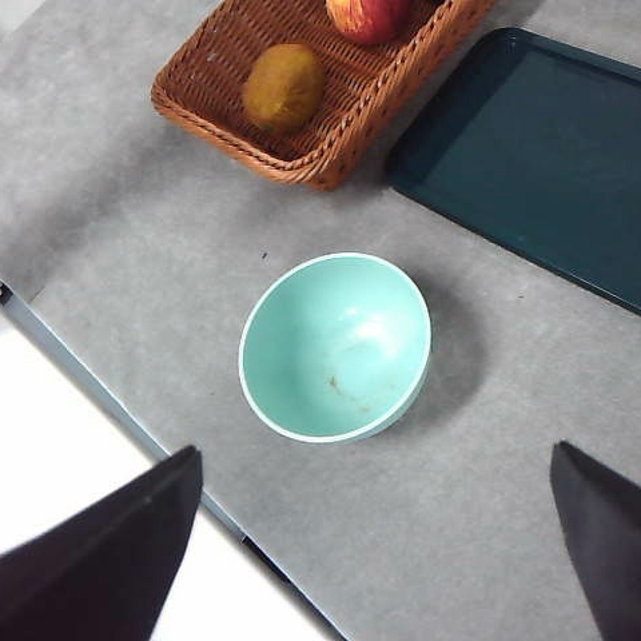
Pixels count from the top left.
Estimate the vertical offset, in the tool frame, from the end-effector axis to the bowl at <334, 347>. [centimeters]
Down 9.5 centimeters.
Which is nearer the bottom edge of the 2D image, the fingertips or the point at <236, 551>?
The point at <236, 551>.
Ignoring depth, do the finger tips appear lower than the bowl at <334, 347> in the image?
Yes.
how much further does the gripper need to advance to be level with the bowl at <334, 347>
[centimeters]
About 27.1 centimeters.
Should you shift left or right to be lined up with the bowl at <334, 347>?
Left.
